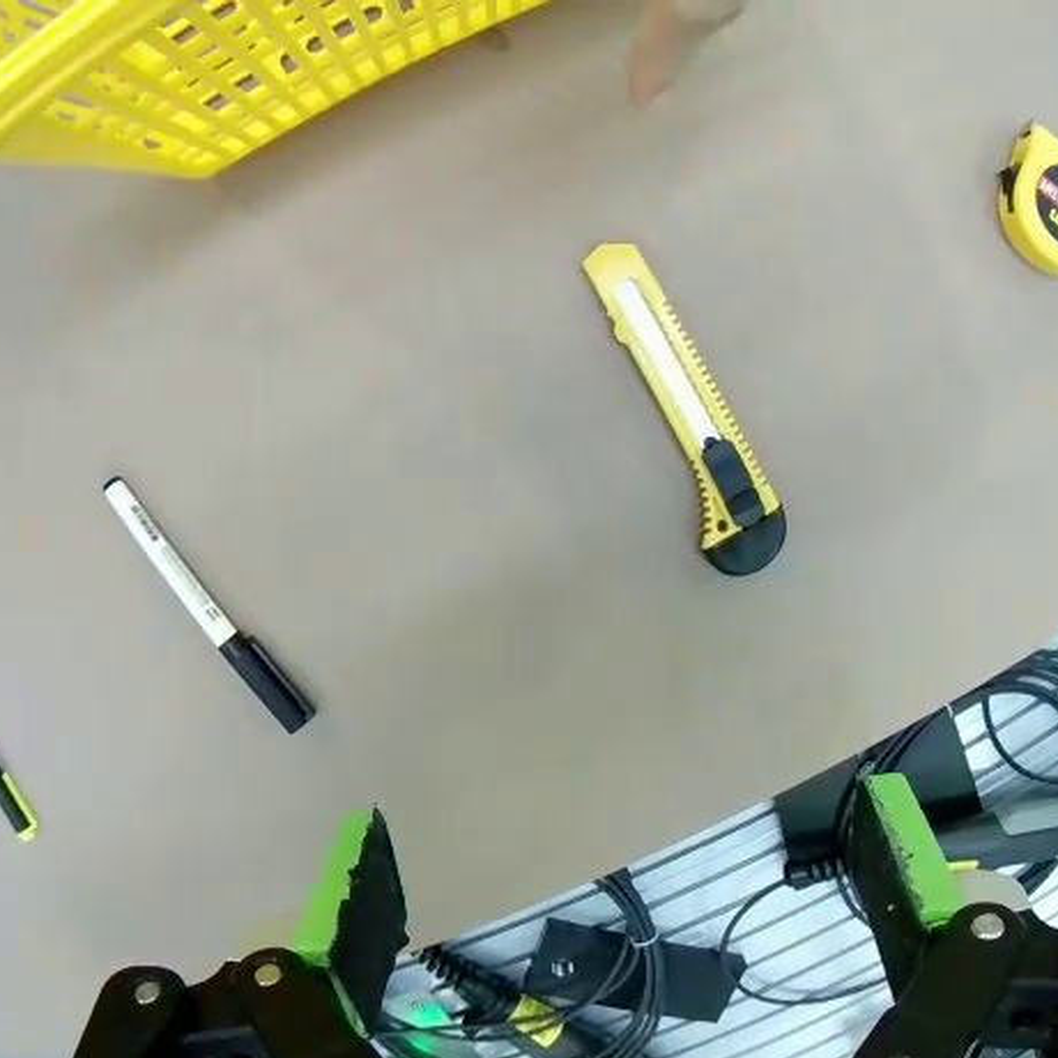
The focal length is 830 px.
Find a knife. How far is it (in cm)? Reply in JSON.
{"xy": [691, 412], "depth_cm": 33.0}
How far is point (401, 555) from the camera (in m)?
0.34
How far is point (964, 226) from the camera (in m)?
0.32
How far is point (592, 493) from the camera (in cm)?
34.0
